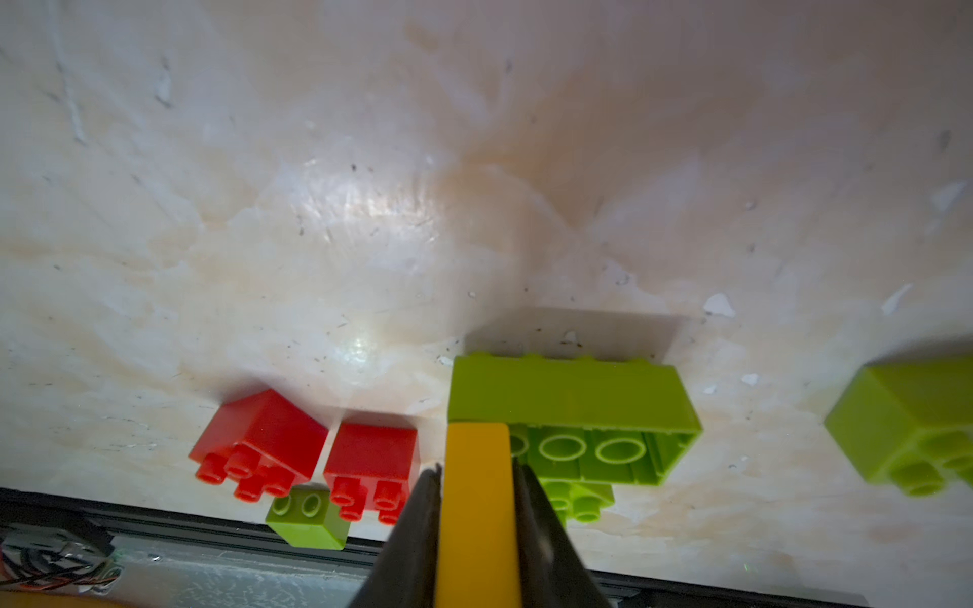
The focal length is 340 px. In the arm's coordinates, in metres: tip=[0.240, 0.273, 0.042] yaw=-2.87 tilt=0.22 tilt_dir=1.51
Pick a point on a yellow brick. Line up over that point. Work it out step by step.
Yellow brick: pixel (476, 532)
Going straight down, the gripper lands at: (483, 391)
Offset right in the image: about 0.001 m
Offset up in the image: about 0.022 m (measured parallel to the ground, though from here the point appears below the landing spot)
Image right, in the arm's axes = (cos(yaw), sin(yaw)) = (cos(-2.87), sin(-2.87)) = (-0.963, -0.268)
Image up, in the arm's axes = (-sin(yaw), cos(yaw)) = (0.268, -0.963)
Move = offset right * image right + offset up * image up = 0.001 * (-0.963, -0.268) + 0.022 * (0.268, -0.963) = (0.005, -0.021) m
Target = tip + move = (0.240, 0.273) + (0.005, -0.021) = (0.245, 0.252) m
Length of the move = sqrt(0.005^2 + (-0.021)^2) = 0.022 m
Already lined up (within 0.02 m)? 0.022 >= 0.02, so no
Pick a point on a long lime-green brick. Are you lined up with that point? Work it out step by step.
Long lime-green brick: pixel (568, 394)
Going straight down, the gripper lands at: (483, 391)
Offset right in the image: about 0.023 m
Offset up in the image: about 0.023 m
Image right, in the arm's axes = (cos(yaw), sin(yaw)) = (cos(-2.87), sin(-2.87)) = (-0.963, -0.268)
Image up, in the arm's axes = (-sin(yaw), cos(yaw)) = (0.268, -0.963)
Move = offset right * image right + offset up * image up = 0.023 * (-0.963, -0.268) + 0.023 * (0.268, -0.963) = (-0.016, -0.028) m
Target = tip + move = (0.240, 0.273) + (-0.016, -0.028) = (0.224, 0.245) m
Length of the move = sqrt((-0.016)^2 + (-0.028)^2) = 0.032 m
Lined up (within 0.02 m)? 0.032 >= 0.02, so no
